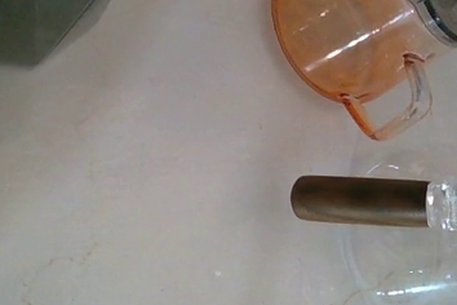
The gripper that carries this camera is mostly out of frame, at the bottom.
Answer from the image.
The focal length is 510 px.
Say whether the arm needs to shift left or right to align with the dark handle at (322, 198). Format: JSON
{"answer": "right"}
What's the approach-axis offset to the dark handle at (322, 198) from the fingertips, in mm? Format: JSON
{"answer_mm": 125}
